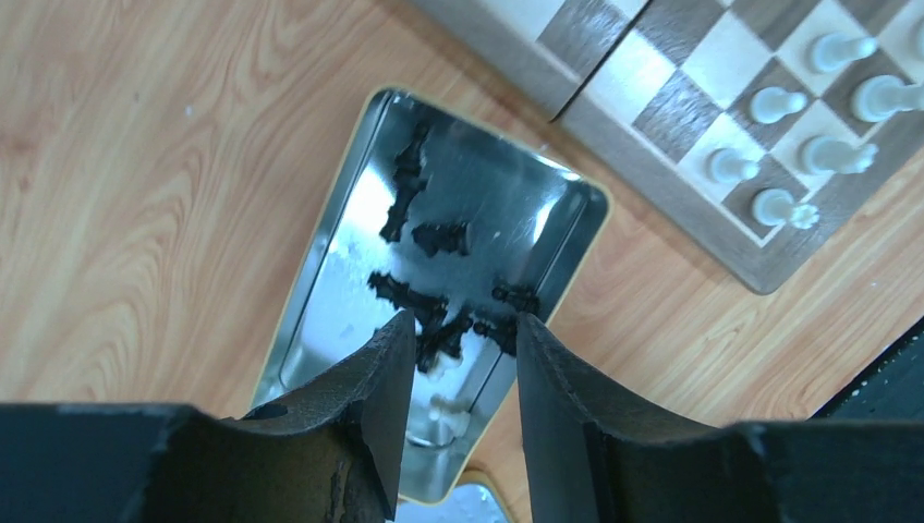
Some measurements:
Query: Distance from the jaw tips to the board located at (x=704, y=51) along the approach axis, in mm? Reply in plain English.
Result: Something like 124 millimetres.
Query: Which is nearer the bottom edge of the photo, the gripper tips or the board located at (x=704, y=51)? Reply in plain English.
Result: The gripper tips are nearer the bottom of the photo than the board located at (x=704, y=51).
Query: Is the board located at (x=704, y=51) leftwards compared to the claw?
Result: No
